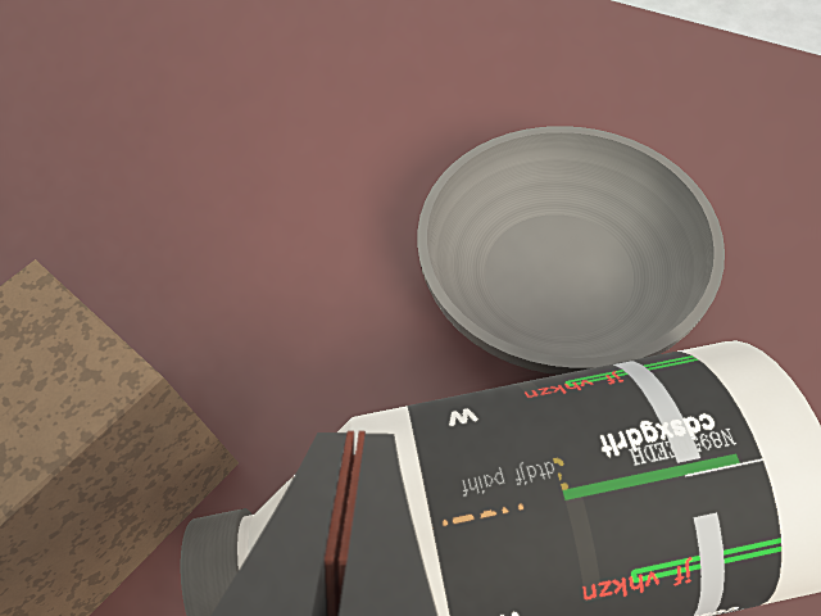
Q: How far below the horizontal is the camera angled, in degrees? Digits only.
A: 58
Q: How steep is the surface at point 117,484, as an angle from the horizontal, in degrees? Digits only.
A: 90
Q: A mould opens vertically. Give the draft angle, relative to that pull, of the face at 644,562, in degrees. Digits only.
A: 50
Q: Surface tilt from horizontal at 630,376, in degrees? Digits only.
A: 39
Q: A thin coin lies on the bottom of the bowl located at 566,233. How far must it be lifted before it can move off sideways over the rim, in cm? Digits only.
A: 2.3
